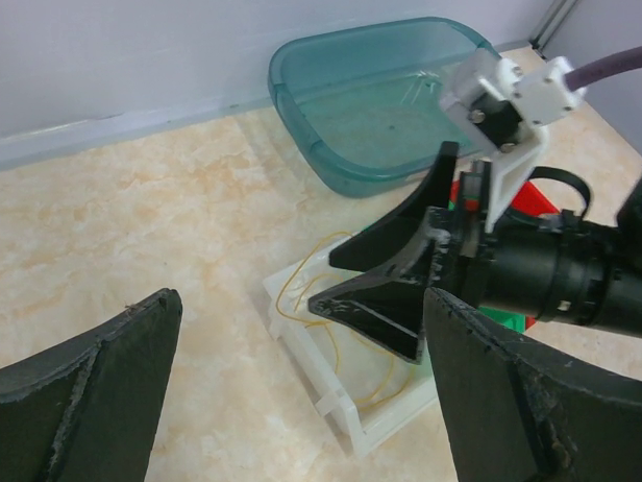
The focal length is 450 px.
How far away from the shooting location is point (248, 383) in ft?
1.477

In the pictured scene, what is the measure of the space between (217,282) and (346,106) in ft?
1.140

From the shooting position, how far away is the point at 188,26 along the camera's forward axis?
529 millimetres

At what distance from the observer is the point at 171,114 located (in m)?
0.609

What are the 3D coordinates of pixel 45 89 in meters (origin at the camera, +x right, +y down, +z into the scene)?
(-0.320, -0.176, 0.502)

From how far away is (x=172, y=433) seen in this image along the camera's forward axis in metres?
0.412

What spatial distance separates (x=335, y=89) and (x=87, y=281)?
44.6cm

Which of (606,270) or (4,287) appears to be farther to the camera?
(4,287)

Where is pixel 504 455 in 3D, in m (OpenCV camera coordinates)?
(0.036, 0.042, 0.090)

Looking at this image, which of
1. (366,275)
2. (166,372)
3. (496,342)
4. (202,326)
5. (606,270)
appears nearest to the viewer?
(496,342)

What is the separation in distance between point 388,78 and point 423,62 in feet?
0.234

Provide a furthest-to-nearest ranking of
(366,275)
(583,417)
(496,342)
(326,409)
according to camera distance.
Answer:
(326,409) → (366,275) → (496,342) → (583,417)

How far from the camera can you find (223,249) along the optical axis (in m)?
0.519

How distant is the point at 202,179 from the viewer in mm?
563

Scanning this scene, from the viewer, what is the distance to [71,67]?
0.496 m

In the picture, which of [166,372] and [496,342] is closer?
[496,342]

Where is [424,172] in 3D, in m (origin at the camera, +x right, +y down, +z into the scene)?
(0.129, -0.085, 0.570)

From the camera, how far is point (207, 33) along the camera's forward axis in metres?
0.552

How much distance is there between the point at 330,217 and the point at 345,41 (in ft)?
0.893

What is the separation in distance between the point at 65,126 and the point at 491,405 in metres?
0.609

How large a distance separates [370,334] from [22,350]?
35.0 cm

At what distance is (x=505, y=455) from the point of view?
8.9 centimetres

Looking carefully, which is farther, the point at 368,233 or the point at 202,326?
the point at 202,326
